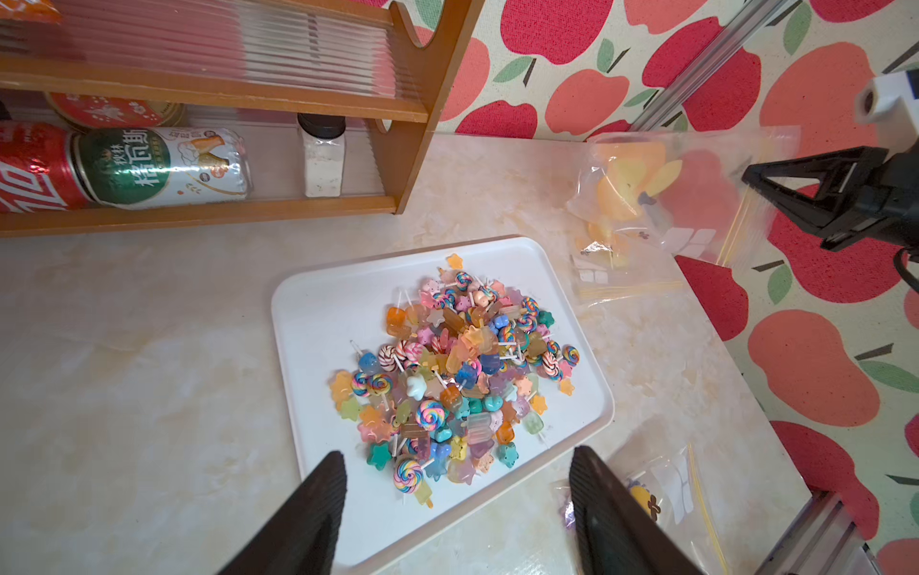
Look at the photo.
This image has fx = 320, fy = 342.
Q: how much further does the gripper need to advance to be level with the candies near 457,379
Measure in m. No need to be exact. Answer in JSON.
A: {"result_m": 0.20}
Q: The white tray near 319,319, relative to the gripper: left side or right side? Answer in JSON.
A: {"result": "left"}
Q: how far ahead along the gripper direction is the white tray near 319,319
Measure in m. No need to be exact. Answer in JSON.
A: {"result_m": 0.23}
